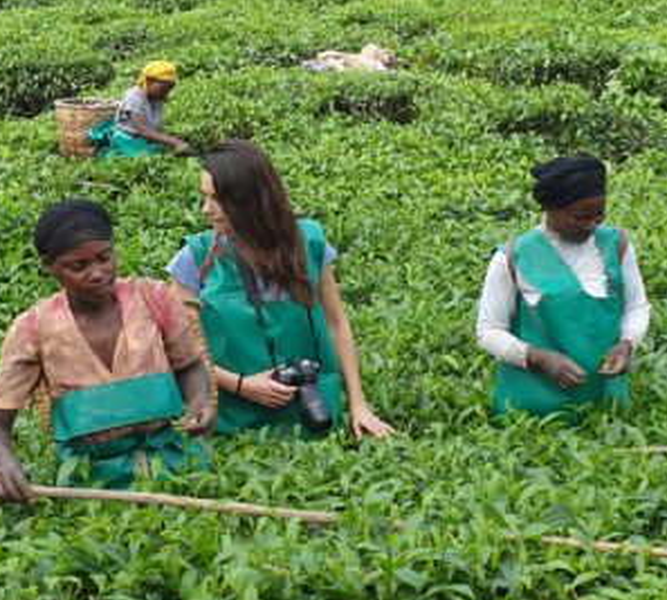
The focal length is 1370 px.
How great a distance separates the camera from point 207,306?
16.5 ft

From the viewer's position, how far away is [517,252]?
5.30 m

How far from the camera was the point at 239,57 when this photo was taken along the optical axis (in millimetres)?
13039

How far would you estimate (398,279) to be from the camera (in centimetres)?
769

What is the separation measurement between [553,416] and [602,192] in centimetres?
93

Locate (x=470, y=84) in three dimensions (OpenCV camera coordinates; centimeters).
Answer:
(118, -185, 1169)

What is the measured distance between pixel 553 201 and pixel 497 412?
106 centimetres

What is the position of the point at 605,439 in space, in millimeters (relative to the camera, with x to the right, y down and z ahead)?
(1054, 539, 5312)

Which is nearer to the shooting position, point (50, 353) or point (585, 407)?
point (50, 353)

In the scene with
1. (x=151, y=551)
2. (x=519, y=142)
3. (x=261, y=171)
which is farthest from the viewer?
(x=519, y=142)

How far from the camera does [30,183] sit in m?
9.63

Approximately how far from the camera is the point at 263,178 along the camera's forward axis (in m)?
4.79

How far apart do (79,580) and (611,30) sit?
10.6 metres

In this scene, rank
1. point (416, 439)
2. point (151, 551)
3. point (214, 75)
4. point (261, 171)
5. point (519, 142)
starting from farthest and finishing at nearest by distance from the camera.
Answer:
point (214, 75)
point (519, 142)
point (416, 439)
point (261, 171)
point (151, 551)

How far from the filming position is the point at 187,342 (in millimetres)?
4603

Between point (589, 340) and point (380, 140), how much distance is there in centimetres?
519

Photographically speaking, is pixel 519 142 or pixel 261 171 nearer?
pixel 261 171

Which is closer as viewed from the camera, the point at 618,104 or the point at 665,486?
the point at 665,486

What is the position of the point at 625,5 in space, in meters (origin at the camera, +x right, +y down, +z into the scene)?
(3.12, -3.14, 14.51)

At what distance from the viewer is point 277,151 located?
10143 mm

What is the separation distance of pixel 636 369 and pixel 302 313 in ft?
6.43

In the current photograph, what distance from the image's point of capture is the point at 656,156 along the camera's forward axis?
392 inches

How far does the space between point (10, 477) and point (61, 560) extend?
17.9 inches
